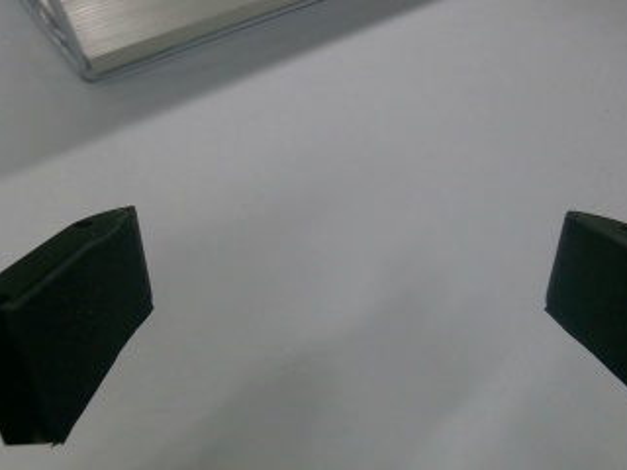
<question>Is it the spot at 594,40 or the spot at 306,206 that's farther from the camera?</question>
<answer>That's the spot at 594,40.</answer>
<question>Is it the spot at 535,396 or the spot at 34,392 that's farther from the camera?</question>
<answer>That's the spot at 535,396.</answer>
<question>Is it the spot at 475,402 or the spot at 95,204 that's farther from the camera?</question>
<answer>That's the spot at 95,204.</answer>
<question>Quick one: depth of the spot at 277,316?</question>
<answer>Maybe 0.158 m.</answer>
